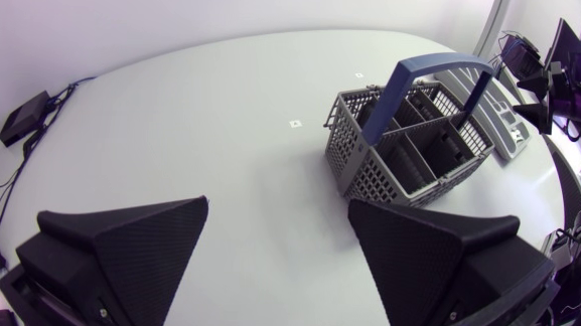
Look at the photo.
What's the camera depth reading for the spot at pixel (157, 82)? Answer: 442 mm
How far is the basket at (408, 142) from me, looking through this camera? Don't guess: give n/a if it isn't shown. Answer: 259 mm
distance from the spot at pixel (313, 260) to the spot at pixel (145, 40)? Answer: 657 mm
